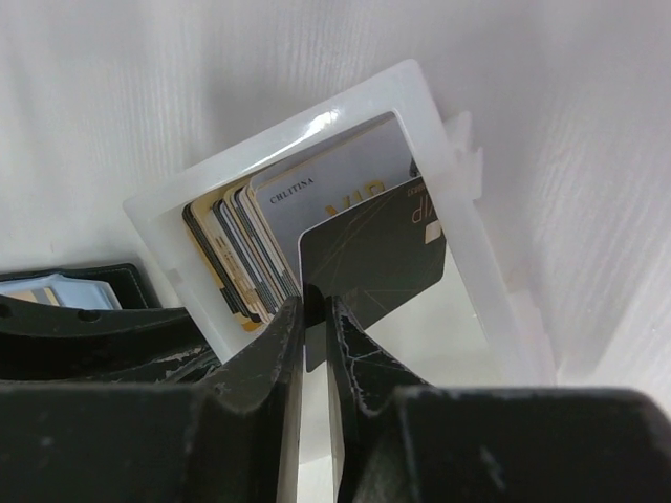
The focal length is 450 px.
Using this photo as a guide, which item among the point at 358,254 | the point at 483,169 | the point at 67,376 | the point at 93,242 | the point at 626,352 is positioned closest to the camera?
the point at 358,254

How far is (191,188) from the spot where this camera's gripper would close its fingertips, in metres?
0.060

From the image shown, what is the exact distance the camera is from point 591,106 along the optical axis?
0.594 ft

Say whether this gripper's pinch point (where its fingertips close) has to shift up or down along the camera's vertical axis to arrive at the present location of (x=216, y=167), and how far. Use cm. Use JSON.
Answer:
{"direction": "up", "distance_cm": 4.6}

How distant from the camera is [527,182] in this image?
201 millimetres

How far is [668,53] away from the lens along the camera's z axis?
0.548 ft

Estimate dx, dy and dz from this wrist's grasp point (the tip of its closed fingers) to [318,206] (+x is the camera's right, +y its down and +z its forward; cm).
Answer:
(0.1, -3.3, 1.3)

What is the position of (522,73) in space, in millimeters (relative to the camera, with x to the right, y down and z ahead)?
(74, -71, 183)

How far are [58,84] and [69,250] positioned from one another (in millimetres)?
114

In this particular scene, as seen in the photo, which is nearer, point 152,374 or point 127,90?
point 152,374

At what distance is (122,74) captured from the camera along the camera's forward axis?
0.233 meters

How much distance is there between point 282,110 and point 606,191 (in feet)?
0.484

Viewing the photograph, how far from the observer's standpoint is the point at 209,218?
175 millimetres

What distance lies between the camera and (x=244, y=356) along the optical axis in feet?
0.304

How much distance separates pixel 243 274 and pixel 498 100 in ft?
0.416

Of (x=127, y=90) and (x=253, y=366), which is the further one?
(x=127, y=90)

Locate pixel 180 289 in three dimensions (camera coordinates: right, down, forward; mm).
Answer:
(-63, 15, 181)

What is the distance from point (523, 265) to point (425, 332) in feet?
0.211

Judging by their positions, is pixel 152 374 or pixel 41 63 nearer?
pixel 152 374

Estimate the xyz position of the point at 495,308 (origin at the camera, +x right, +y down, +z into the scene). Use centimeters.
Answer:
(7.6, 2.7, 22.0)

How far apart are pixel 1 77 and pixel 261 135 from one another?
0.213m

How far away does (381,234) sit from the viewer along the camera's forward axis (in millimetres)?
157

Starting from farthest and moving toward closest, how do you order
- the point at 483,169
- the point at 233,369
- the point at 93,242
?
the point at 93,242, the point at 483,169, the point at 233,369

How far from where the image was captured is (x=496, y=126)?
0.636 feet

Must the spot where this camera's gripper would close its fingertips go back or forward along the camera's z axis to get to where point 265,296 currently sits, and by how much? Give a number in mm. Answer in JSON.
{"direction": "forward", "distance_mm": 34}

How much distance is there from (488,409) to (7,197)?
35.8 centimetres

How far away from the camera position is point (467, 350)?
0.248m
